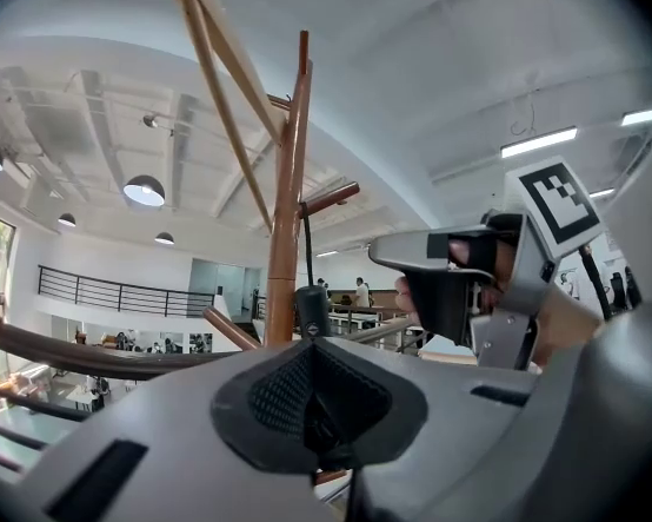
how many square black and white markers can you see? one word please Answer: one
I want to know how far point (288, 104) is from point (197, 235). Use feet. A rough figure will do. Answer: 20ft
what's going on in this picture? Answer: a fisheye view from a grey gripper facing a brown wooden stand with pegs, with someone's hand in a second device on the right and a big white room with a balcony behind.
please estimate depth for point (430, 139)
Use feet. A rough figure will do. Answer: 8ft
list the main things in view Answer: wooden rack with pegs, grey gripper, hand, black and white marker, railings, ceiling lights
